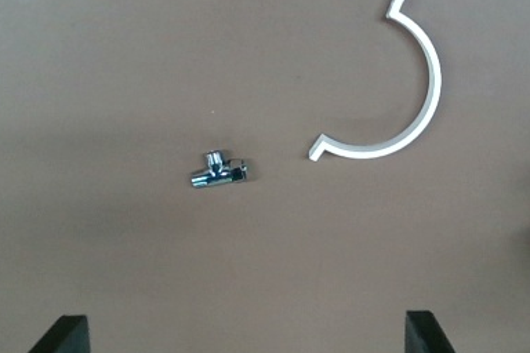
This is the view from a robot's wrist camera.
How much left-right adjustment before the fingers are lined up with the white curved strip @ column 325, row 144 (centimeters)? 5.3cm right.
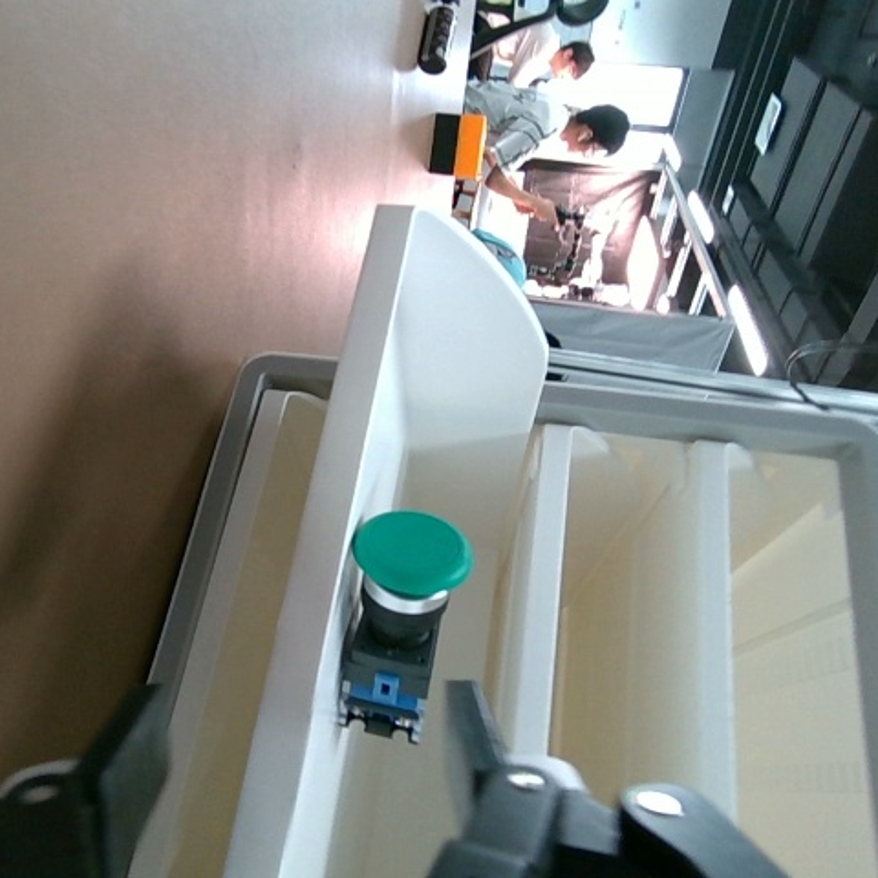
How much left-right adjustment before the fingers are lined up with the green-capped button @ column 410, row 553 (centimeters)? 2.5cm right.
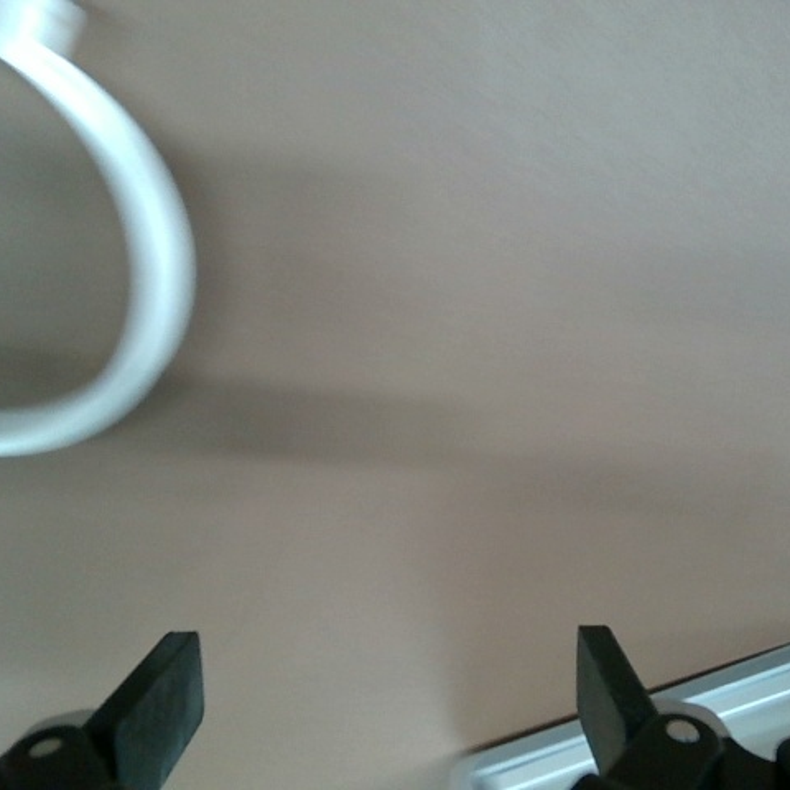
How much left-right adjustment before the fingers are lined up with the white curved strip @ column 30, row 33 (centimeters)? 11.9cm left.
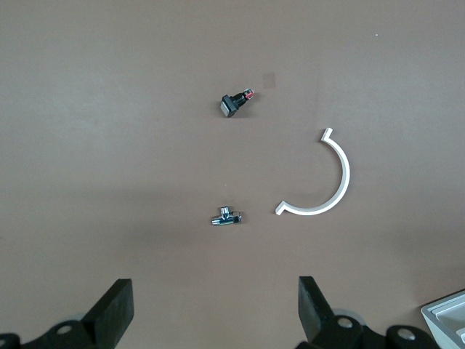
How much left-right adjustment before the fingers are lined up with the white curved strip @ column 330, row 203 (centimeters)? 19.6cm right.
